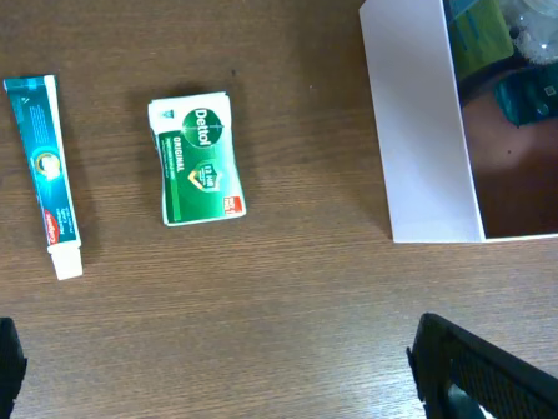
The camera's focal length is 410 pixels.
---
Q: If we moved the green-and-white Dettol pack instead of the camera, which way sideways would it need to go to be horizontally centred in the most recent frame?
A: right
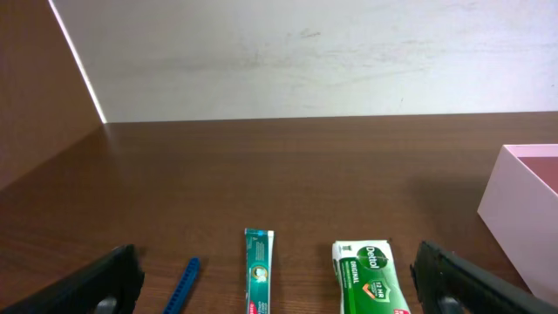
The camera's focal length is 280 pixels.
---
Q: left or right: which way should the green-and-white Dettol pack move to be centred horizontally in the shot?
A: left
